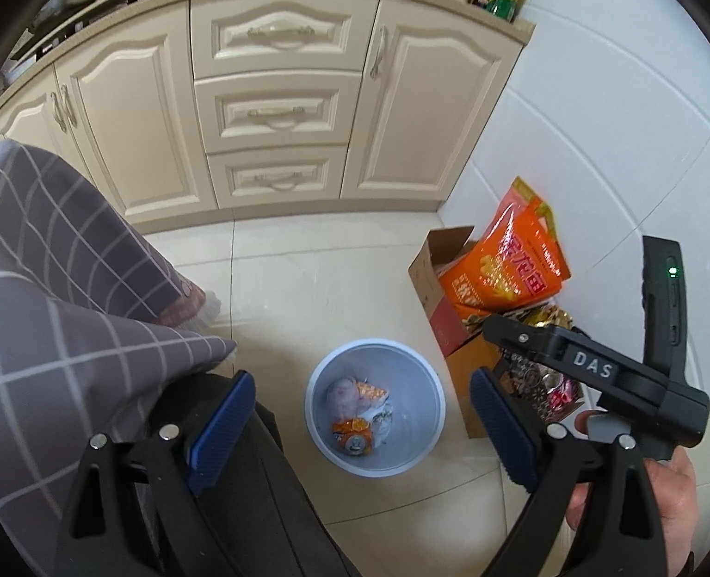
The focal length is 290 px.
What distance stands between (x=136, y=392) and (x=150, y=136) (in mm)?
750

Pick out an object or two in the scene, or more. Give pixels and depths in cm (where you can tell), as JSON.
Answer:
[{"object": "orange food bag", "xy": [512, 267], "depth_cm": 62.6}, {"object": "light blue trash bin", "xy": [313, 417], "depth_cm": 43.1}, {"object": "orange wrapper", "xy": [371, 393], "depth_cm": 65.0}, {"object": "cardboard box", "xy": [429, 281], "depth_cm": 76.3}, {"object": "crumpled white plastic bag", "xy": [343, 396], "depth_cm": 63.2}, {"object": "grey checked cloth", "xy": [58, 299]}]

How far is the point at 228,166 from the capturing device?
696mm

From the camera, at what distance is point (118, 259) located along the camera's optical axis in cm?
18.6

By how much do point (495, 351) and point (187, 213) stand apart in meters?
0.974

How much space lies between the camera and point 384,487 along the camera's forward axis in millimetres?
590

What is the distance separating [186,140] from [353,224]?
622 millimetres

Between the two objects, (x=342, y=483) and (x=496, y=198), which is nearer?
(x=342, y=483)

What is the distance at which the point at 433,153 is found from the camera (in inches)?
31.78

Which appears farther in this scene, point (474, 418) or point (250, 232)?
point (250, 232)

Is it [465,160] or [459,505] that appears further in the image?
[465,160]

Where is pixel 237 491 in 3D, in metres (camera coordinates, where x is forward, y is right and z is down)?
(0.149, -0.083, 0.141)

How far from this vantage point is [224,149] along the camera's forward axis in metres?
0.645

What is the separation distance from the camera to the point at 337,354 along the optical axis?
1.586ft

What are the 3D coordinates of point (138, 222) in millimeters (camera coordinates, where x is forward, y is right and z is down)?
(756, -745, -230)

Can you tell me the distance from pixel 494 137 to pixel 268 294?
2.703 feet

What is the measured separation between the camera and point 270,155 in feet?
2.320

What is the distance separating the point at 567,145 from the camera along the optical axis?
1.512ft
